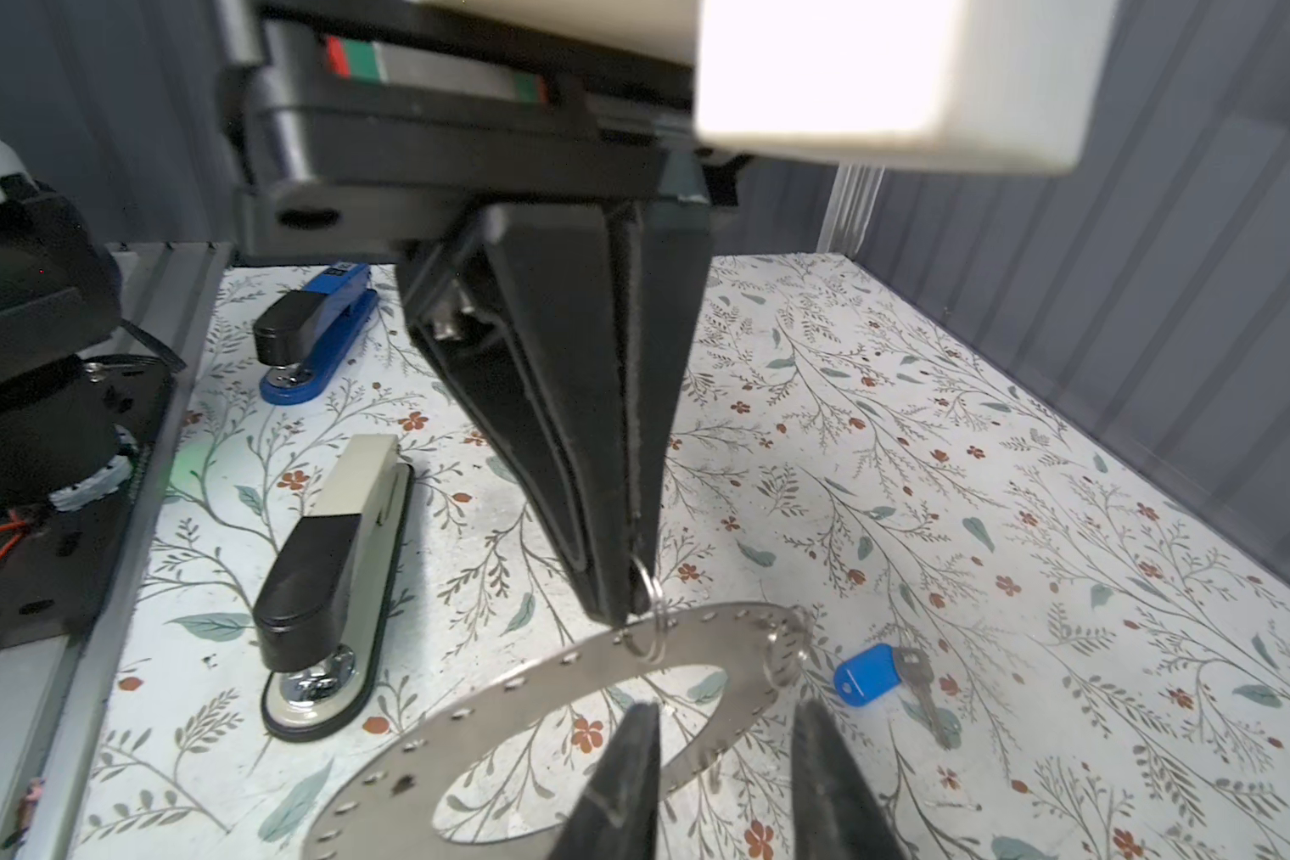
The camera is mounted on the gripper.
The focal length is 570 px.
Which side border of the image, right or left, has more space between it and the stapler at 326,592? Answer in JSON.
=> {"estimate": "right"}
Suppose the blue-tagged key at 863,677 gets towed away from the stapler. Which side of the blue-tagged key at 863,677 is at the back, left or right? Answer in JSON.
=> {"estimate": "left"}
